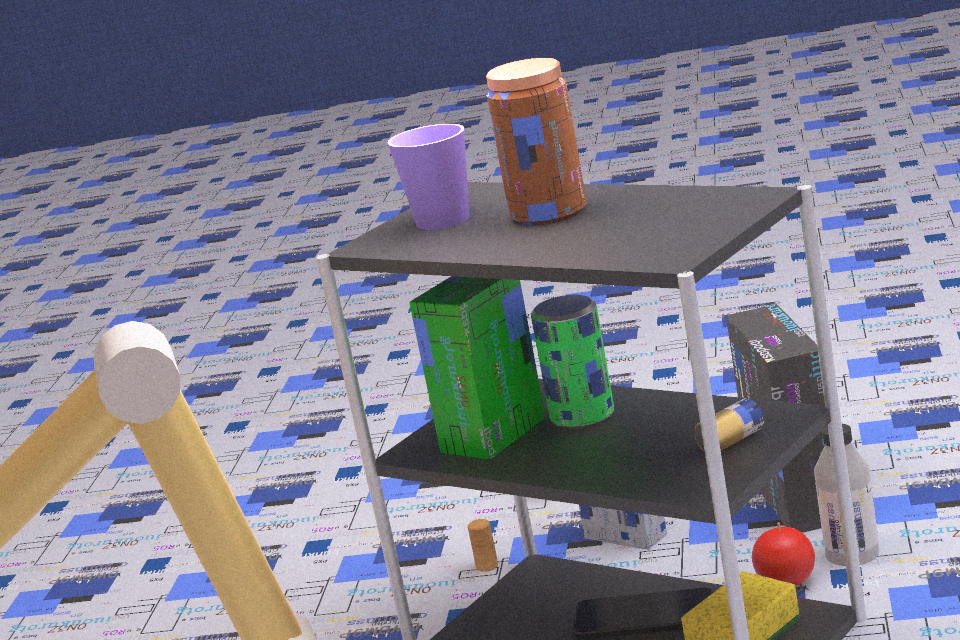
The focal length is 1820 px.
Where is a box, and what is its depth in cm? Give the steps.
Position in the image: (477, 364)
Opposite edges: (425, 376), (533, 356)
Size in pixels = √((533 − 425)² + (376 − 356)²) = 110 px
True size ≈ 11.5 cm
Depth = focal length × true size ÷ size in pixels = 1820 × 11.5 ÷ 110 = 190.3 cm
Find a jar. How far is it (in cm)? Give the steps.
Position in the image: (535, 141)
Opposite edges: (521, 60), (550, 223)
Size in pixels = √((550 − 521)² + (223 − 60)²) = 166 px
True size ≈ 15.6 cm
Depth = focal length × true size ÷ size in pixels = 1820 × 15.6 ÷ 166 = 171.0 cm
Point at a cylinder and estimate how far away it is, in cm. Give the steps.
Position in the image: (482, 545)
Opposite edges: (477, 519), (487, 570)
Size in pixels = √((487 − 477)² + (570 − 519)²) = 52 px
True size ≈ 6.1 cm
Depth = focal length × true size ÷ size in pixels = 1820 × 6.1 ÷ 52 = 213.5 cm
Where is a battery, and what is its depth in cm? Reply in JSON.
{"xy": [734, 423], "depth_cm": 170.4}
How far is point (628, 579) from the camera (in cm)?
197.6
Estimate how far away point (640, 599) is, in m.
1.914
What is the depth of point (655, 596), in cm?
191.4
